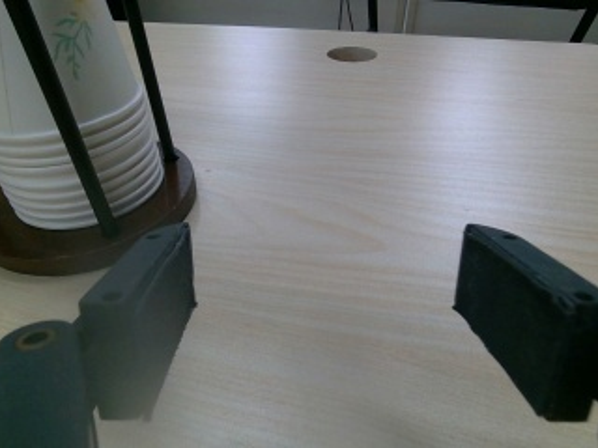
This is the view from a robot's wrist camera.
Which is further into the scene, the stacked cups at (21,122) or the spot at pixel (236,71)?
I'd go with the spot at pixel (236,71).
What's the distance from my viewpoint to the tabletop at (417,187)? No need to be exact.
Around 9 in.
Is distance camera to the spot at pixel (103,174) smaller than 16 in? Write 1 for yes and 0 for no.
1
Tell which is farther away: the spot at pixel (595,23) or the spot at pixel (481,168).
The spot at pixel (595,23), it's more distant.
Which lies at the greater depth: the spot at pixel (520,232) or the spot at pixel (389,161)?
The spot at pixel (389,161) sits farther back.
